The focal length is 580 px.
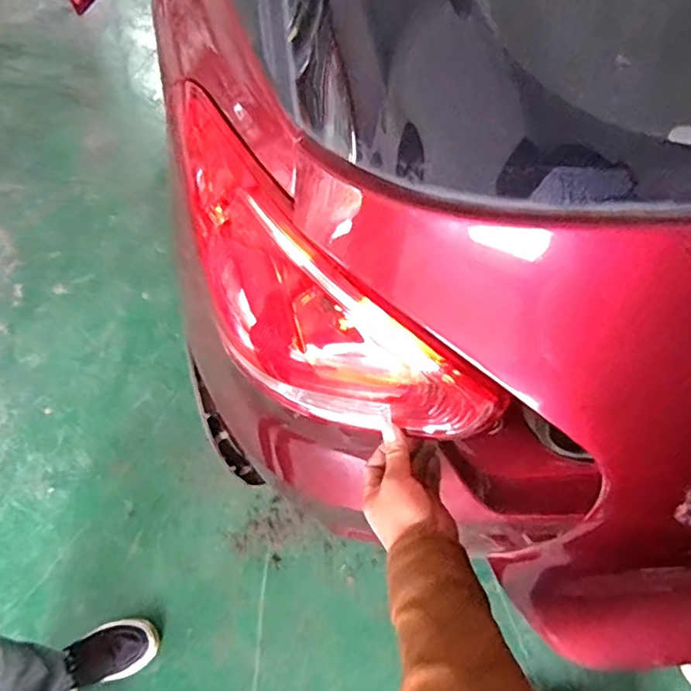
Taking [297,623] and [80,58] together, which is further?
[80,58]

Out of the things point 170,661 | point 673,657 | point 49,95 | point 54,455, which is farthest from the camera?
point 49,95

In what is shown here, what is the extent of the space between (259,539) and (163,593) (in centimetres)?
23.9

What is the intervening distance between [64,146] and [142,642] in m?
1.606

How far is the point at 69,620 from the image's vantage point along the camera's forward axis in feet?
4.324

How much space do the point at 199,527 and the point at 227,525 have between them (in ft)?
0.219

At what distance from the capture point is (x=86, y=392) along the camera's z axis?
1.608m

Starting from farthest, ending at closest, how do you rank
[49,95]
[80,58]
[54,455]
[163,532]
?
[80,58], [49,95], [54,455], [163,532]

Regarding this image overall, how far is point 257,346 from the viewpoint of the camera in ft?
1.957

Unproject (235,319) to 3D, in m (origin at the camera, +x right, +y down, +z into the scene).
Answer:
(-0.116, -0.027, 0.614)

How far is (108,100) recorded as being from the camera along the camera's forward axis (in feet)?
6.619

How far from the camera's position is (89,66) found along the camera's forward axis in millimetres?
2324

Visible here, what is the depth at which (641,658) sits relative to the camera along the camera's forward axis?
1.723 ft

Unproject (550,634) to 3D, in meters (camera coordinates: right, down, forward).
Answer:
(0.189, 0.267, 0.538)

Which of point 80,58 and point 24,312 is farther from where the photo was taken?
point 80,58

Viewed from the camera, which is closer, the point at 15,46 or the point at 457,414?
the point at 457,414

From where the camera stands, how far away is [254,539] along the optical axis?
1385 mm

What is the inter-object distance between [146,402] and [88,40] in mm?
1650

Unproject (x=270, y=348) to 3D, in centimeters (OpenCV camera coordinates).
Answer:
(-7.6, 0.3, 59.3)

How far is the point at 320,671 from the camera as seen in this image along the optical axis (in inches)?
49.65

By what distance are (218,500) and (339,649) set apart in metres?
0.441

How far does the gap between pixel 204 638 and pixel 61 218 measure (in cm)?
137.1

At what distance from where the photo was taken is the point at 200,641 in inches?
49.65
